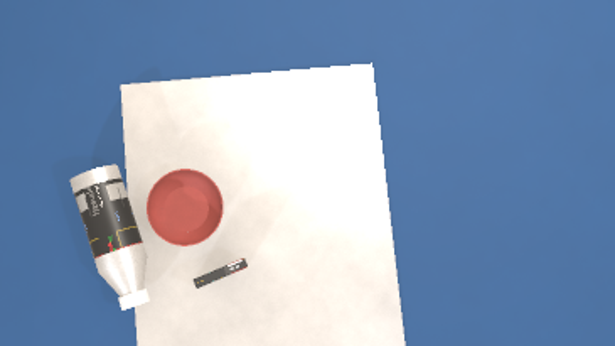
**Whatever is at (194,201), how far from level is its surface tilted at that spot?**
1 degree

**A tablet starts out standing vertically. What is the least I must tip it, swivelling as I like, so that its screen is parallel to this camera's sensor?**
82 degrees

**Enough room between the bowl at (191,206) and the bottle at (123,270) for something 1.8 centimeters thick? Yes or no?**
No

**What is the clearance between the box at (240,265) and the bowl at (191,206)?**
3.2 centimeters

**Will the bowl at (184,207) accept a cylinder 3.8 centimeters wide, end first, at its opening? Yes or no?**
Yes

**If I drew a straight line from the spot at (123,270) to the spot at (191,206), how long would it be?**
10.4 centimeters

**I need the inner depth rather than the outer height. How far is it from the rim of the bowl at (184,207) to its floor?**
2.3 centimeters

